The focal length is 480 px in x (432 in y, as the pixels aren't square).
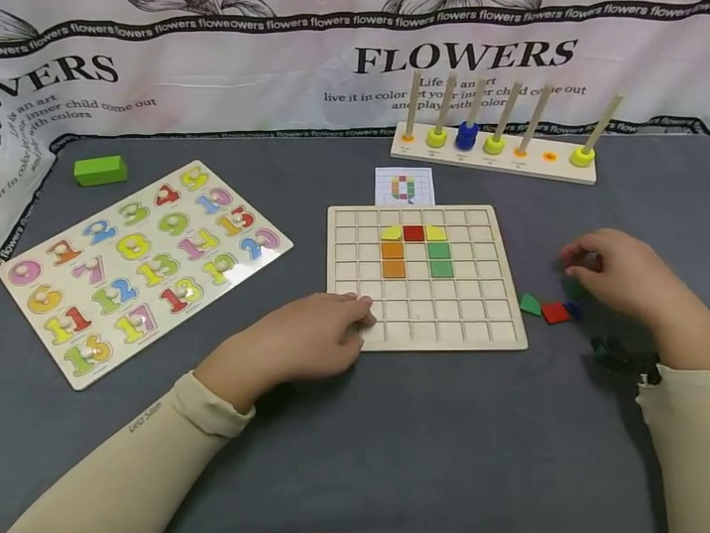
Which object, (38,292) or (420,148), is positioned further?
(420,148)

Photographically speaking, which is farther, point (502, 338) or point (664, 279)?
point (502, 338)

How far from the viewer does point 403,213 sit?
646mm

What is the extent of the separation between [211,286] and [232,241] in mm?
74

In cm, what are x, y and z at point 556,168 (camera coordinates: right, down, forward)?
(28.8, -15.5, 68.5)

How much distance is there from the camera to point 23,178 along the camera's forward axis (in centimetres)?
60.3

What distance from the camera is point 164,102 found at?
2.205ft

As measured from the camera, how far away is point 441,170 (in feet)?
2.24

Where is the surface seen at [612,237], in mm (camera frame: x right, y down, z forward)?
(278, -35, 527)

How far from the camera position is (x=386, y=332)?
0.56 m

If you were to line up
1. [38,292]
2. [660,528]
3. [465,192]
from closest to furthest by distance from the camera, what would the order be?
[660,528]
[38,292]
[465,192]

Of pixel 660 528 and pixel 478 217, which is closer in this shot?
pixel 660 528

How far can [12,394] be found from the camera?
1.670 ft

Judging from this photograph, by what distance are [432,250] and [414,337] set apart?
0.426 ft

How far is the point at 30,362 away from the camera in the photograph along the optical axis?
525 mm

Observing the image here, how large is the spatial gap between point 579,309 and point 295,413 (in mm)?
346

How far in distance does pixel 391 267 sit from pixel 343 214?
0.11 meters

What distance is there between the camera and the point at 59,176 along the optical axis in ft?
2.24

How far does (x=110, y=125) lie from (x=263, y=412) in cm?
52.6

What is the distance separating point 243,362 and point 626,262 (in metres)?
0.39

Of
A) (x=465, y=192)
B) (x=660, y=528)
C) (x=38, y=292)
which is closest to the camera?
(x=660, y=528)

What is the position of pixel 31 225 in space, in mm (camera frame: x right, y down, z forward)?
(-435, -62, 633)

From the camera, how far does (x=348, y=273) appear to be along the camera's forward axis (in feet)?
1.96
